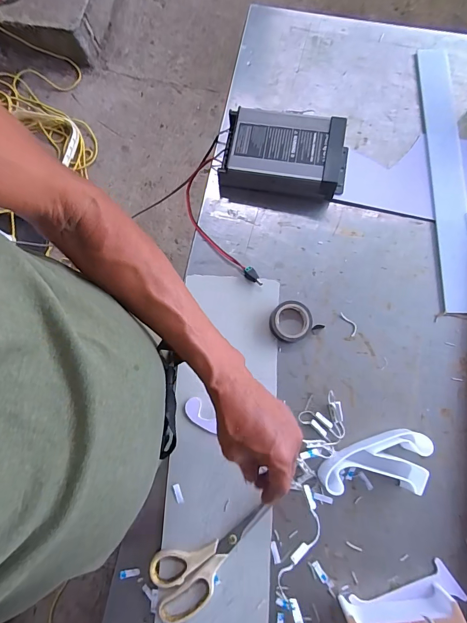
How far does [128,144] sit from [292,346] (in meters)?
1.28

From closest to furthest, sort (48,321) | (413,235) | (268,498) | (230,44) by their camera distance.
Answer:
(48,321), (268,498), (413,235), (230,44)

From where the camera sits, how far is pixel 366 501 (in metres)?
0.47

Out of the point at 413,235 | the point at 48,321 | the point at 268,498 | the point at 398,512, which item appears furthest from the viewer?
the point at 413,235

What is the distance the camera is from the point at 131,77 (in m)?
1.48

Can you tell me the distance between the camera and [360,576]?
45.0 centimetres

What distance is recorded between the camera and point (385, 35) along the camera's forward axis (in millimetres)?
608

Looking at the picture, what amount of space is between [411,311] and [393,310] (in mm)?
25

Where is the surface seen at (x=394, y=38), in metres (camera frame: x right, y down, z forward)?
(0.279, -0.473, 0.609)

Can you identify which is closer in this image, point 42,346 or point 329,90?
point 42,346

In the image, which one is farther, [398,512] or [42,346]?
[398,512]

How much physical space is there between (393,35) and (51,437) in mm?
786

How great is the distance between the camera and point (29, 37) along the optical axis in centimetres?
139.3

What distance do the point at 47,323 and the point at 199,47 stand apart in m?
1.77

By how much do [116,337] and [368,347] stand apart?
359 millimetres

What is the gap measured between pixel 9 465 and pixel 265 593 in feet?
1.27

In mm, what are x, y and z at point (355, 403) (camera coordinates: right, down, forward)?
(168, 126, 493)

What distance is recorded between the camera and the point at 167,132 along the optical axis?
1.44 metres

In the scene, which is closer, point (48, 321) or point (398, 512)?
point (48, 321)

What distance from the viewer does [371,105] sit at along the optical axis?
1.903 ft

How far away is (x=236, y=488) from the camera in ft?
1.54

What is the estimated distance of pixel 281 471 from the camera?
343 mm

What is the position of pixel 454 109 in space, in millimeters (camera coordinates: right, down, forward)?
(368, -337, 589)
